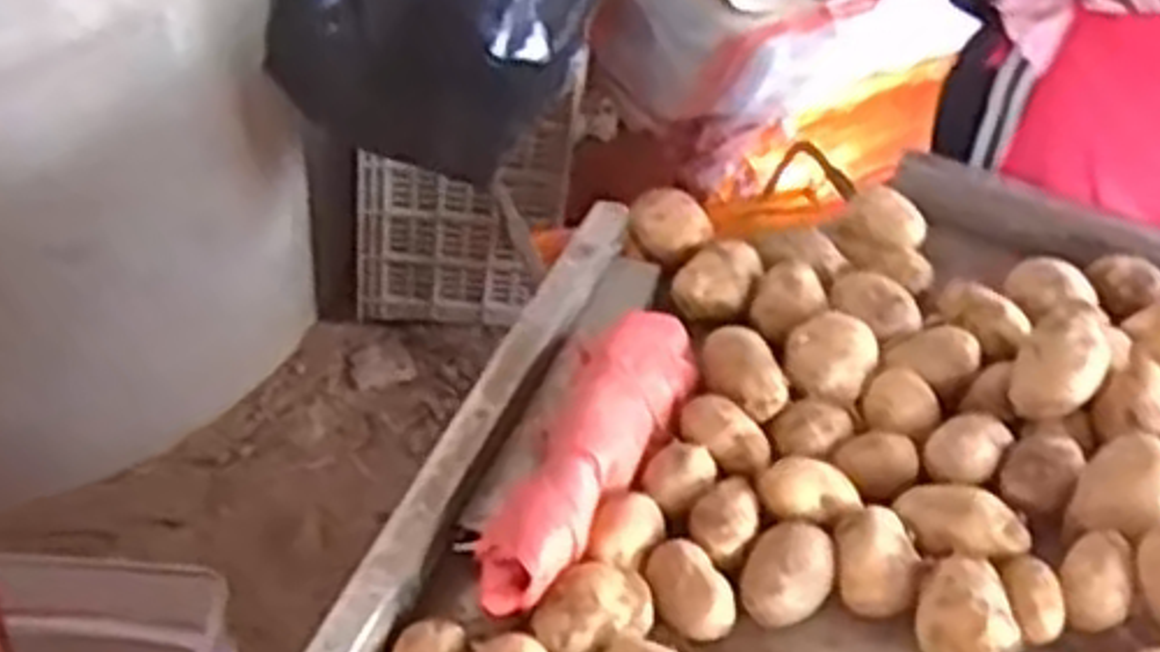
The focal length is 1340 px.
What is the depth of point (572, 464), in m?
0.839
